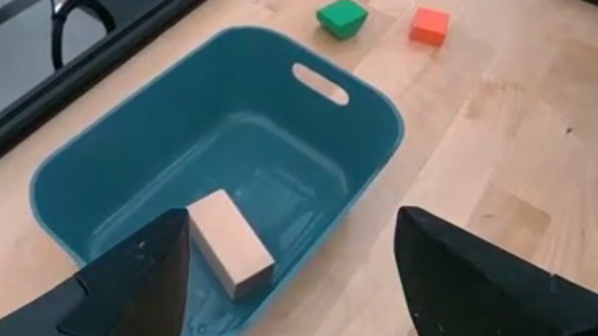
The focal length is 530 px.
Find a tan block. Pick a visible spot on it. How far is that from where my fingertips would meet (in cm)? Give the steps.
Where the fingertips would meet: at (288, 239), depth ≈ 11.0 cm
Tan block: at (228, 244), depth ≈ 32.5 cm
Ahead = object depth - fingertip depth = 32.5 - 11.0 = 21.5 cm
Right of the fingertips ≈ -1.7 cm
Down from the fingertips ≈ 4.1 cm
Straight-line distance = sqrt(ahead^2 + right^2 + down^2) = sqrt(21.5^2 + (-1.7)^2 + 4.1^2) = 22.0 cm
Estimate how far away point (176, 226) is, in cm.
9.5
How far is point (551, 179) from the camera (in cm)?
40.2
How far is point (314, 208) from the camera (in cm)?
37.6
